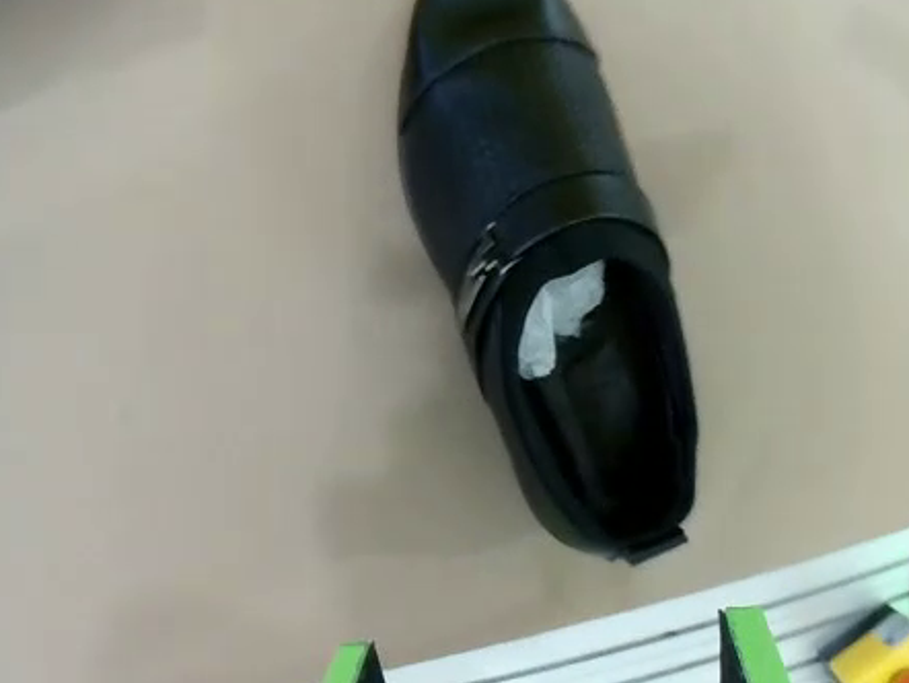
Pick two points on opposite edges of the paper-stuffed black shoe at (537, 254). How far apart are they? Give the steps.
True span ≈ 8.1 cm
Opposite edges: (449, 287), (652, 213)
Span in the image = √((652 - 449)² + (287 - 213)²) = 216 px
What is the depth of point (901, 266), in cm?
36.7
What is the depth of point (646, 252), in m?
0.25
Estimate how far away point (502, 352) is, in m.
0.26
